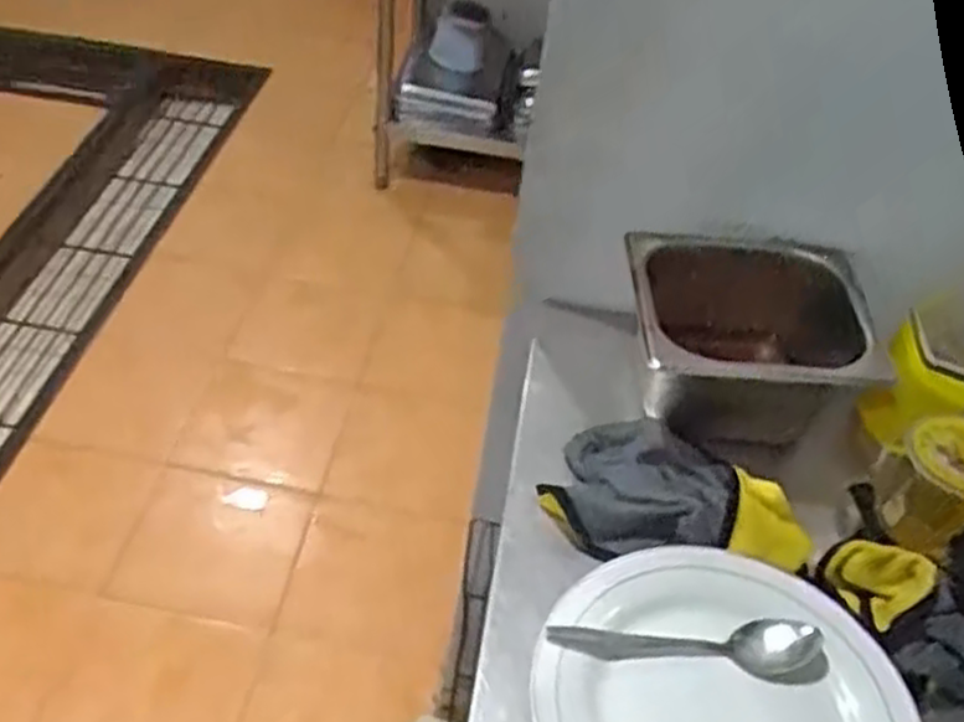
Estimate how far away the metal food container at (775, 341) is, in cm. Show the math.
Endpoints: (639, 346), (883, 346)
True size ≈ 18.5 cm
Apparent size = 883 - 639 = 244 px
Focal length ≈ 950 px
Distance = focal length · true size / apparent size = 950 · 18.5 / 244 = 72.0 cm
